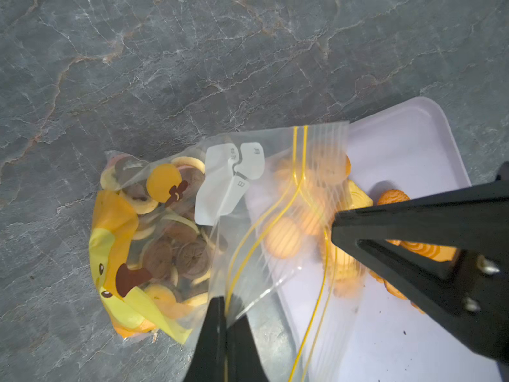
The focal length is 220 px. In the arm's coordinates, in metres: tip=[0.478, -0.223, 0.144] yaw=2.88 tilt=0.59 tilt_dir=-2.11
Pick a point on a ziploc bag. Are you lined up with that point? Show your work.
Ziploc bag: pixel (155, 286)
Where the gripper would land: (208, 272)
Offset right in the picture ≈ -0.037 m
Offset up in the picture ≈ -0.007 m
Picture right, in the arm's axes = (cos(yaw), sin(yaw)) = (cos(2.88), sin(2.88)) = (-0.966, 0.259)
Picture up, in the arm's axes = (-sin(yaw), cos(yaw)) = (-0.259, -0.966)
Move = offset right * picture right + offset up * picture up = -0.037 * (-0.966, 0.259) + (-0.007) * (-0.259, -0.966) = (0.038, -0.003) m
Target = tip + move = (0.478, -0.223) + (0.038, -0.003) = (0.516, -0.226) m
Length of the move = sqrt(0.038^2 + (-0.003)^2) = 0.038 m
Lined up (within 0.02 m)? 0.038 >= 0.02, so no
